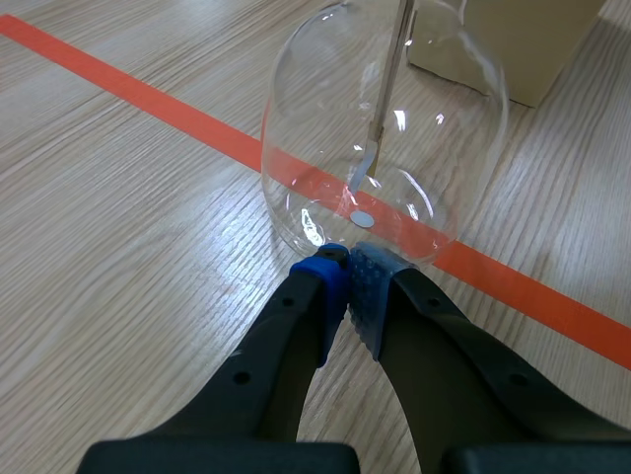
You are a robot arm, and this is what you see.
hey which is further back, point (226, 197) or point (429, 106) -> Point (429, 106).
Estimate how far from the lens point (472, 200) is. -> Roughly 205 mm.
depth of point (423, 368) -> Roughly 89 mm.
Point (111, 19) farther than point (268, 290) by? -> Roughly 117 mm.
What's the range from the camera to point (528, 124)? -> Roughly 245 mm.
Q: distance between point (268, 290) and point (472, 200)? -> Roughly 118 mm.
